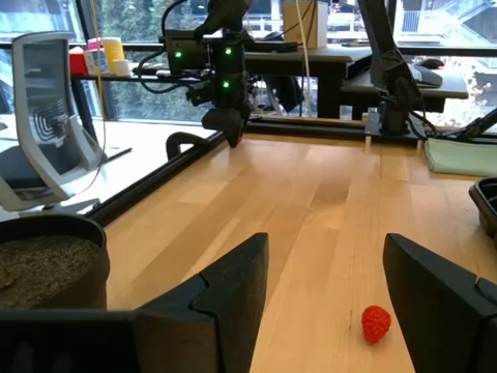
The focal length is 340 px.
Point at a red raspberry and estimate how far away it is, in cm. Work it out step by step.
Location: (376, 319)
Edges: (363, 333), (385, 311)
Size in pixels = sqrt((385 - 363)^2 + (333 - 311)^2) = 31 px
Actual size ≈ 2.6 cm
Depth = focal length * actual size / size in pixels = 340 * 2.6 / 31 = 28.5 cm
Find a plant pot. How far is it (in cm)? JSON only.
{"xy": [82, 294], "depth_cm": 21.9}
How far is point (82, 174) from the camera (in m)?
1.84
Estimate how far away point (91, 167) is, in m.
1.93
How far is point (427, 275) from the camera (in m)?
0.08
